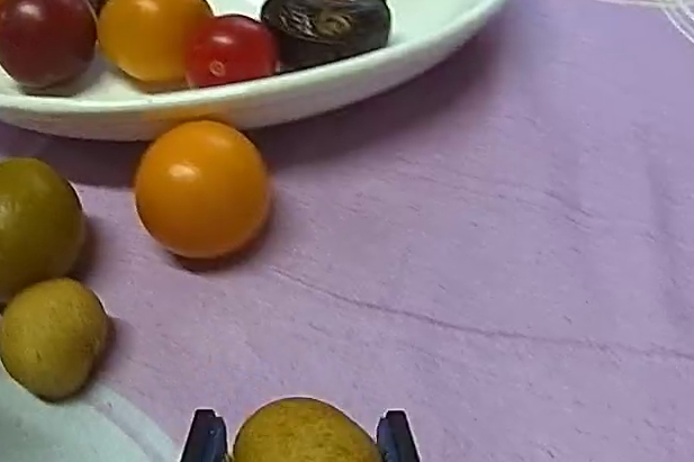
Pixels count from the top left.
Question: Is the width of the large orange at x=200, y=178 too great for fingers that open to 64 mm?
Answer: no

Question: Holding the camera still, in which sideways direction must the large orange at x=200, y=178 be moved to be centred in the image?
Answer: right

